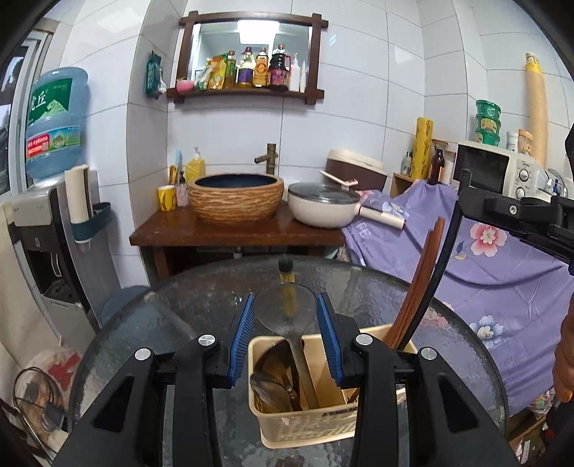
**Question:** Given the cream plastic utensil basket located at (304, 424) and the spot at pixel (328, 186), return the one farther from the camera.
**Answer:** The spot at pixel (328, 186) is farther.

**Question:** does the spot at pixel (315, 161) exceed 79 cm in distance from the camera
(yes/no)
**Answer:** yes

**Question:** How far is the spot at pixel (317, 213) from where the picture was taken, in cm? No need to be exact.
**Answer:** Roughly 75 cm from the viewpoint.

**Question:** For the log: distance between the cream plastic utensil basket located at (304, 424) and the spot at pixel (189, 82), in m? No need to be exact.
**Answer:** About 1.17 m.

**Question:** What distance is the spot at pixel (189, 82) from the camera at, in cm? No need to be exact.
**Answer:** It's 75 cm away.

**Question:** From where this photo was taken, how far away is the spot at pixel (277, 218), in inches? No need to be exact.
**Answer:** The spot at pixel (277, 218) sits about 34 in away.

